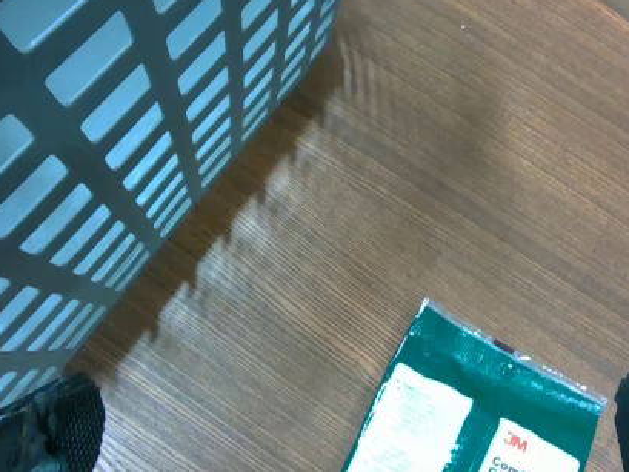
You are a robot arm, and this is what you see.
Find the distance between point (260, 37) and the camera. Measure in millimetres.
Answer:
226
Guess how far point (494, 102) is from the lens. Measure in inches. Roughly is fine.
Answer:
15
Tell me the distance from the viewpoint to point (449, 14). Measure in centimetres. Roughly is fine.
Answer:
40
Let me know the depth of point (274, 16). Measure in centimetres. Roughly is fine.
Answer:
22
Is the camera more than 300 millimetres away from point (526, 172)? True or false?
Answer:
true
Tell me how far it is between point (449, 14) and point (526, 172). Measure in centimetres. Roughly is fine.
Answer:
15
